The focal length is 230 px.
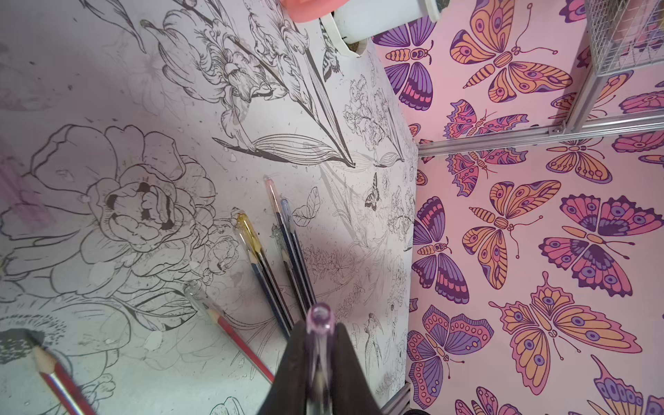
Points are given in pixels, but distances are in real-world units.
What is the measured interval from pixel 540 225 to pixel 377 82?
589 mm

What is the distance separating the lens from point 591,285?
0.561 metres

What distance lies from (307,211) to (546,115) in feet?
2.546

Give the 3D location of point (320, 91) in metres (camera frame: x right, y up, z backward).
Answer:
(0.000, 0.152, -0.336)

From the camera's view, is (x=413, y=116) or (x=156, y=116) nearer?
(x=156, y=116)

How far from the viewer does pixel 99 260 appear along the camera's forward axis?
14.0 cm

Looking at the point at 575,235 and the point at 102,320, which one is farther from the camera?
the point at 575,235

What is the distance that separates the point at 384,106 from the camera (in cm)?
56.2

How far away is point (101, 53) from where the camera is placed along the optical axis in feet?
0.466

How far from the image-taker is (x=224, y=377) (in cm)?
20.5

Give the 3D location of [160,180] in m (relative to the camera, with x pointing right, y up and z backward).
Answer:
(-0.115, 0.015, -0.167)

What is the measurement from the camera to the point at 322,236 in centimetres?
33.4

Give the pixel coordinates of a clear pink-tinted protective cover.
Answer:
(319, 316)

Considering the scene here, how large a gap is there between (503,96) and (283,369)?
0.807 m

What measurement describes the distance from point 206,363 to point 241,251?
89 millimetres

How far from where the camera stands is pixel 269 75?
25.5 centimetres

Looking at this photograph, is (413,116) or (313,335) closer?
(313,335)

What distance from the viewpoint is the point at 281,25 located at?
0.273m
